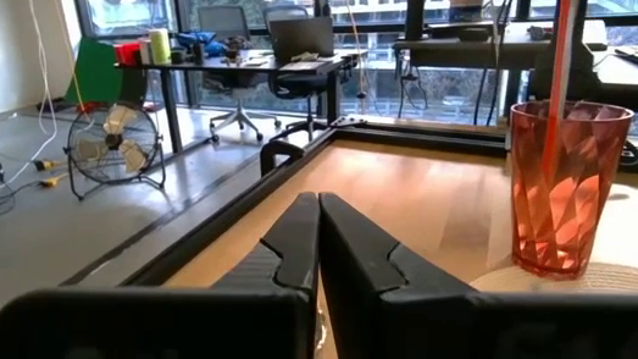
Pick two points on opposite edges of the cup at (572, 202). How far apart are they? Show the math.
Actual size ≈ 16.7 cm
Edge pixels: (572, 103), (572, 277)
Apparent size = 277 - 103 = 174 px
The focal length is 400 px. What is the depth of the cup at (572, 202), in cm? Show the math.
Depth = focal length × actual size / apparent size = 400 × 16.7 / 174 = 38.4 cm
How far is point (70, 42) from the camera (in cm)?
481.0
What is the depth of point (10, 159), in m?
3.29
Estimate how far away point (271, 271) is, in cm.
6.3
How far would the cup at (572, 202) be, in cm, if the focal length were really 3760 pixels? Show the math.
Depth = focal length × actual size / apparent size = 3760 × 16.7 / 174 = 360.9 cm
